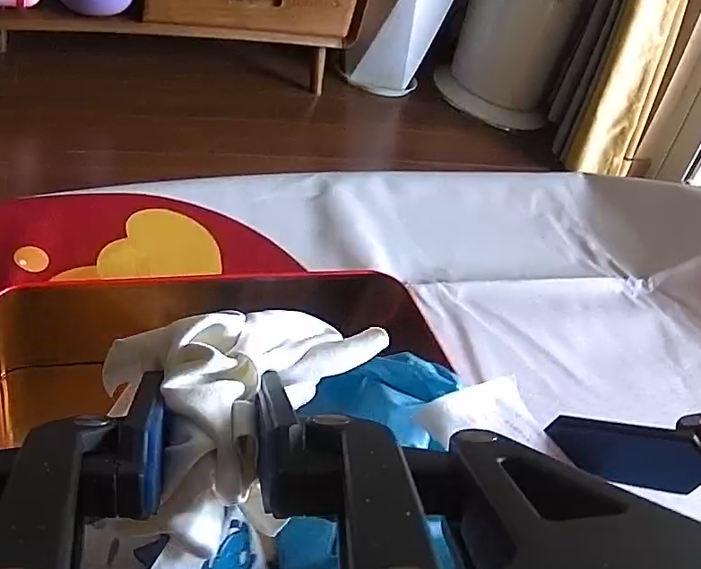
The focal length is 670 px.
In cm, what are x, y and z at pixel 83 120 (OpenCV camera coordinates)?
(-54.9, -34.1, 128.8)

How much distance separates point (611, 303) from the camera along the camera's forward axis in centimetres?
45.5

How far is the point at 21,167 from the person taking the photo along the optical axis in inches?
44.54

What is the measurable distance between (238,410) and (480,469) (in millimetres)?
54

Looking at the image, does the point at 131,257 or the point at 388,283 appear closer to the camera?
the point at 388,283

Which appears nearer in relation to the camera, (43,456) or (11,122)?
(43,456)

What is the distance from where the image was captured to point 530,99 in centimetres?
177.9

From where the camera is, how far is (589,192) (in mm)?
559

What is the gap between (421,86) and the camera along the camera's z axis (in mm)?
1863

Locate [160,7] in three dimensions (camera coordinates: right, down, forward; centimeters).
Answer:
(-39.4, -59.6, 131.3)

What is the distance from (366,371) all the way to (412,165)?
1.348 meters

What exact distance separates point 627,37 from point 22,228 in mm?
1544

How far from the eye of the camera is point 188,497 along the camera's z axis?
124mm

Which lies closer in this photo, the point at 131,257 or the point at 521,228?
the point at 131,257

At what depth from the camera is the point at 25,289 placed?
233mm

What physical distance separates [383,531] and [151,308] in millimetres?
214

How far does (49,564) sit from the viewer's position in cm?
5.9

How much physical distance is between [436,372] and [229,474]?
137 mm

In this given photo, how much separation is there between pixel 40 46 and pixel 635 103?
1.521 metres

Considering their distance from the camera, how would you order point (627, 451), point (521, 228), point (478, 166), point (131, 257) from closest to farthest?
1. point (627, 451)
2. point (131, 257)
3. point (521, 228)
4. point (478, 166)

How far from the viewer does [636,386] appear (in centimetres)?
40.0

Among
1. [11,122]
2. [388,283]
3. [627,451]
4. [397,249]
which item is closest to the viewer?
[627,451]

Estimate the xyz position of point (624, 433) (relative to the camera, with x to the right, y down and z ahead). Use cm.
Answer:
(8.3, 4.4, 18.5)
